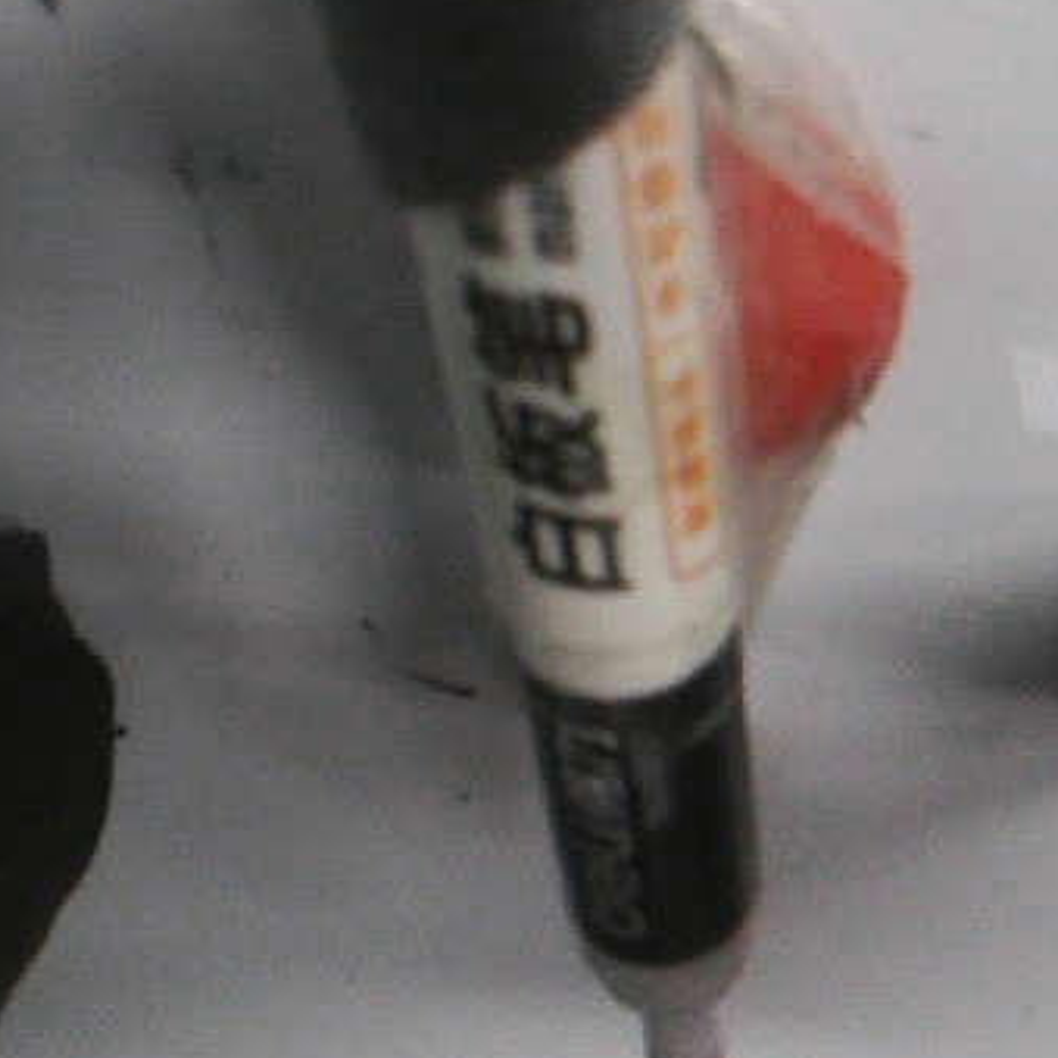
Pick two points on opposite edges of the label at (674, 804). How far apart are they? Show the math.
True size ≈ 1.3 cm
Edges: (552, 825), (750, 792)
Size in the image = √((750 - 552)² + (825 - 792)²) = 201 px
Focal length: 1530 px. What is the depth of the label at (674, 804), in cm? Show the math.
Distance from the camera = focal length × true size / size in the image = 1530 × 1.3 / 201 = 9.9 cm
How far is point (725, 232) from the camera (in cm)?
8.6
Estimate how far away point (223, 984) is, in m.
0.170
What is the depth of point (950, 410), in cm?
11.4
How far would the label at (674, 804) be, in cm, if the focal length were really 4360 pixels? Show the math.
Distance from the camera = focal length × true size / size in the image = 4360 × 1.3 / 201 = 28.2 cm
